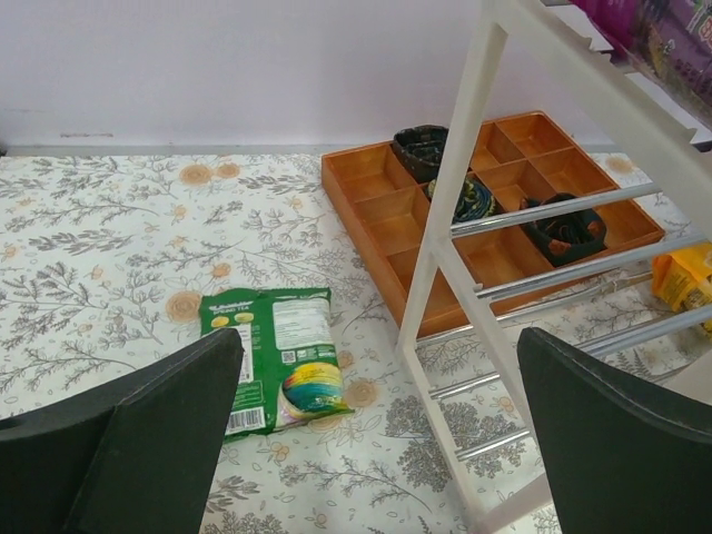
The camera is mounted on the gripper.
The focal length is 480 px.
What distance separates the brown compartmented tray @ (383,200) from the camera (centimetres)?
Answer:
56.8 centimetres
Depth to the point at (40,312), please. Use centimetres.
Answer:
49.3 centimetres
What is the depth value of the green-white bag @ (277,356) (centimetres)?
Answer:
44.4 centimetres
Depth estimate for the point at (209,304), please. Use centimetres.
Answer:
49.0 centimetres
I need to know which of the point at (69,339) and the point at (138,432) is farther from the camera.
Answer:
the point at (69,339)
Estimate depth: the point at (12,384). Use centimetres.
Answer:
44.6 centimetres
